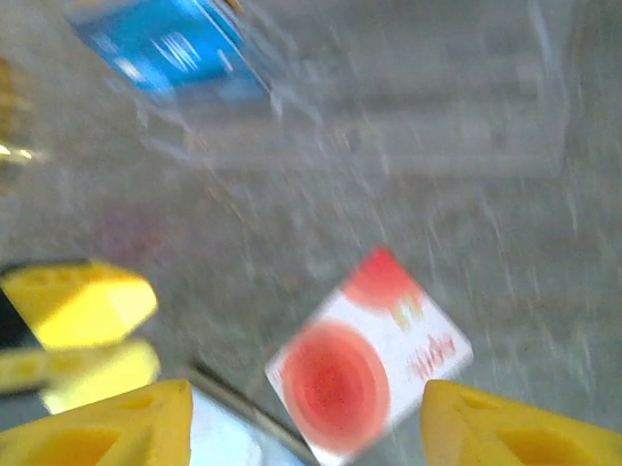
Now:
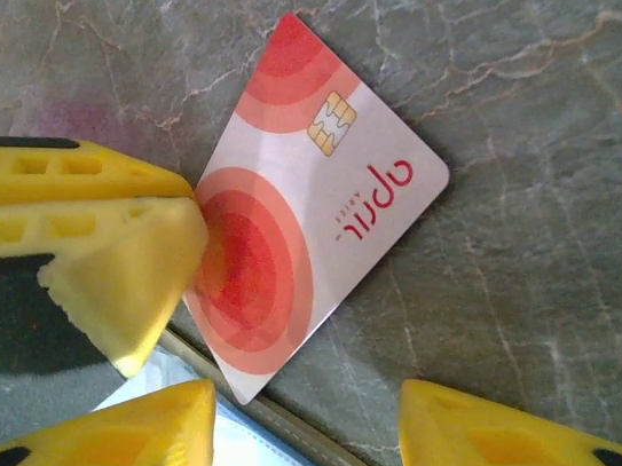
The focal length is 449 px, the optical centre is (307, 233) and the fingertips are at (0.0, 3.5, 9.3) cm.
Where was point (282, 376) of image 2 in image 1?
[363, 461]
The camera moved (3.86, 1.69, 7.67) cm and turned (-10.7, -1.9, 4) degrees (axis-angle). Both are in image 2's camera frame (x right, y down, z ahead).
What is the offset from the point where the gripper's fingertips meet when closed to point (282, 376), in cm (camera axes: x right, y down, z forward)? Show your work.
Match in image 1: (363, 461)
Lens distortion: small
Corrected for the turn = (363, 461) rotated by (10.7, 1.9, -4) degrees = (386, 360)
Shift in x = 386 − 282 = 104 px
Pixels from centre = 386 − 307 = 79 px
Depth = (focal length × move right − pixels from centre × move ahead) / shift = (449 × 3.86 − 79 × 7.67) / 104 = (1733.14 − 605.93) / 104 = 1127.21 / 104 = 10.8 cm
Right of the camera = (x − centre x) × depth / focal length = (282 − 307) × 10.8 / 449 = -0.6 cm
Down from the camera = (y − centre y) × depth / focal length = (376 − 233) × 10.8 / 449 = 3.4 cm
From the fingertips = (right, down, depth) − fingertips = (-0.6, 3.4, 10.8) − (0.0, 3.5, 9.3) = (-0.6, -0.1, 1.5) cm
Between the fingers? maybe
